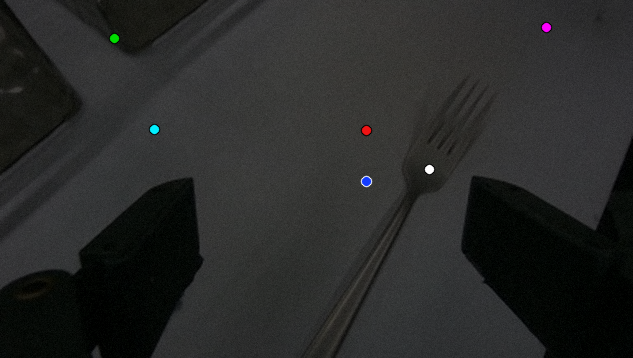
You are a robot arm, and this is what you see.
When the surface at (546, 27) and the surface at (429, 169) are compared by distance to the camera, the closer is the surface at (429, 169).
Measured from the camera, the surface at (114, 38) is 186 millimetres away.
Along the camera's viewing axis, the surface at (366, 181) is 182 millimetres out.
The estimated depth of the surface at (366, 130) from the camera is 194 millimetres.
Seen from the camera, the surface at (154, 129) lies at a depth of 180 millimetres.
